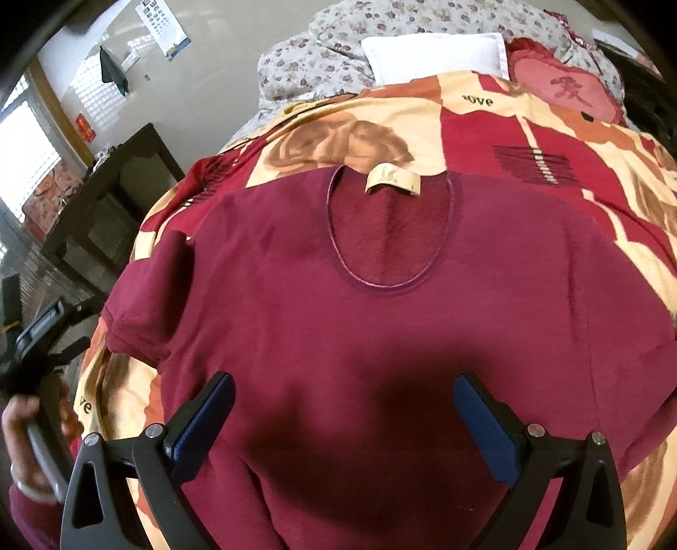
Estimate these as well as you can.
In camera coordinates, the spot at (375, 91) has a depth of thirty-five centimetres.
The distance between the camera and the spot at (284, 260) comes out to twenty-one centimetres.
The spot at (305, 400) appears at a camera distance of sixteen centimetres.
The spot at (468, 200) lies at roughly sixteen centimetres from the camera.
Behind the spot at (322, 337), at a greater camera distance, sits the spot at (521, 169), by five centimetres.
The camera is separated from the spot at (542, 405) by eleven centimetres.
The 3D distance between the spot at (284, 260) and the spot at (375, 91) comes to thirty-eight centimetres.
